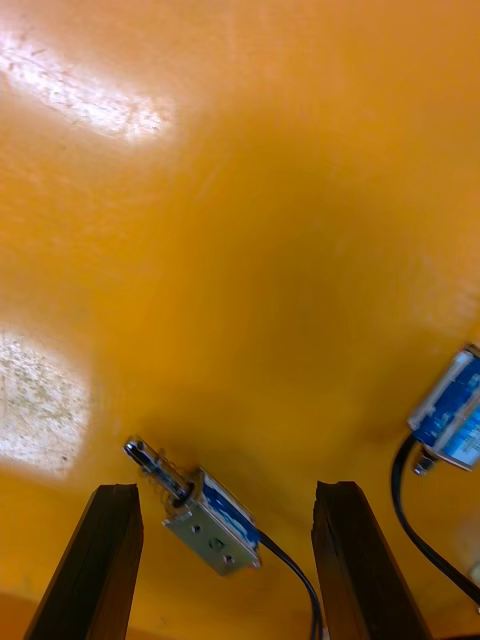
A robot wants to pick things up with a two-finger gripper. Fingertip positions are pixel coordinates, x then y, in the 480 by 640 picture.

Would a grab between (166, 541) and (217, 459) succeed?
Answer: Yes

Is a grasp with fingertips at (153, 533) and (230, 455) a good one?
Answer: Yes

